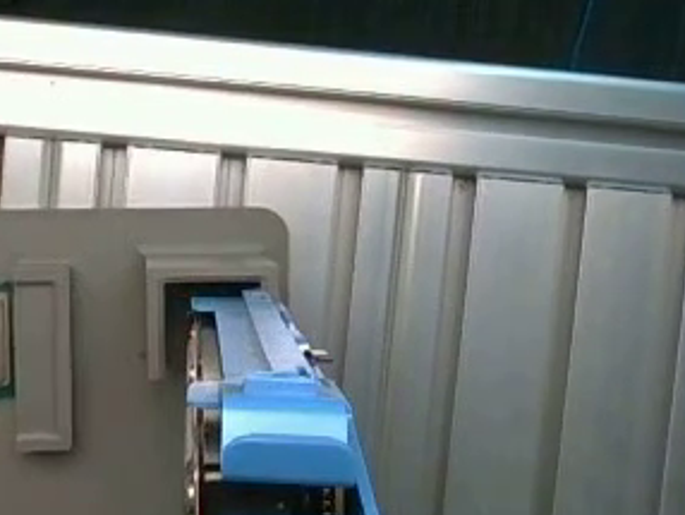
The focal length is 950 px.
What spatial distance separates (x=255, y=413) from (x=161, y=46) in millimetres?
198

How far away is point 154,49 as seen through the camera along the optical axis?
11.88 inches

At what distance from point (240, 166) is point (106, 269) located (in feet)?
0.182

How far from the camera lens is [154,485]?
1.005ft

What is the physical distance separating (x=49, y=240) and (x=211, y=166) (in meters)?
0.058

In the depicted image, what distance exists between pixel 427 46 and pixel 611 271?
0.843 m

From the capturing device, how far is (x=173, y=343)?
29.8cm

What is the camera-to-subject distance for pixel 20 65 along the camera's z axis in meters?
0.294

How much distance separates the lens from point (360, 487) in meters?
0.129

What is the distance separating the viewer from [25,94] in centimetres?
29.5

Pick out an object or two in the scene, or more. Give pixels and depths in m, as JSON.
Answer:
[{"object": "grey holder", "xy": [89, 259], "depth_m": 0.295}]

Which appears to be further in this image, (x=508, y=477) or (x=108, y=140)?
(x=508, y=477)

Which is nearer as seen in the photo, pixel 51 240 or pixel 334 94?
pixel 51 240

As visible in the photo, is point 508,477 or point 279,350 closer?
point 279,350

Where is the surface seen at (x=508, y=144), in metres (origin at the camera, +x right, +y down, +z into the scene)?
(0.055, -0.038, 0.329)

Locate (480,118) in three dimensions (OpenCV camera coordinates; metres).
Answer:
(0.046, -0.047, 0.327)

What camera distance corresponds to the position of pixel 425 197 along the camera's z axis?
32.5cm

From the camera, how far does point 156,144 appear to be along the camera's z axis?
0.305 m
